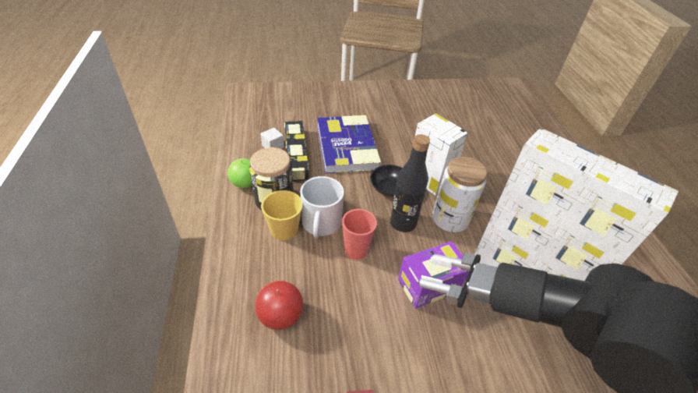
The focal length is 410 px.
**Question:** Could you estimate how far the box at x=297, y=150 is from the camera in centimetres? Leave out the unit.
**Answer:** 101.5

**Question:** Need depth of the spot at pixel x=309, y=176 from the camera. (in centimetres) Leave out the unit.
**Answer:** 100.0

**Question:** How far into the scene is the cup at x=282, y=210, counting from the camera in centimetres? Leave out the unit.
**Answer:** 87.8

